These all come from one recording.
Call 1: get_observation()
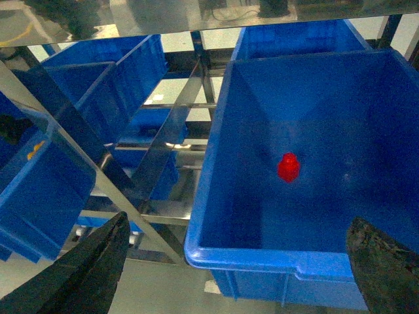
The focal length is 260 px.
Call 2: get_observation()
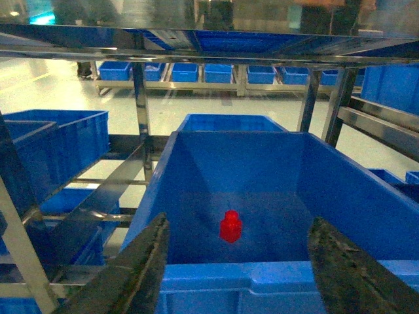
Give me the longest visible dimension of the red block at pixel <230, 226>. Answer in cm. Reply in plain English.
Estimated 6.5 centimetres.
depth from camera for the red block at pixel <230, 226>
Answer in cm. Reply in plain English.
About 49.8 centimetres.
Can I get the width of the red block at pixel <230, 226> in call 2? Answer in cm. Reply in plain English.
I'd put it at 4.2 centimetres.
